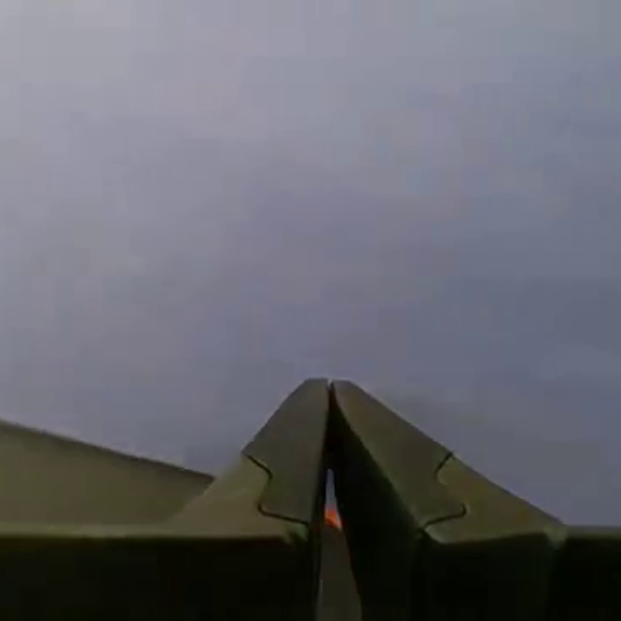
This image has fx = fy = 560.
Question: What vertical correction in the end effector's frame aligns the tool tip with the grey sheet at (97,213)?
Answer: 0.037 m up

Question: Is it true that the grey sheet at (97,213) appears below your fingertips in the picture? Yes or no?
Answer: No

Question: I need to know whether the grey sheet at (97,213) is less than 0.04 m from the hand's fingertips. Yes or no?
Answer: No

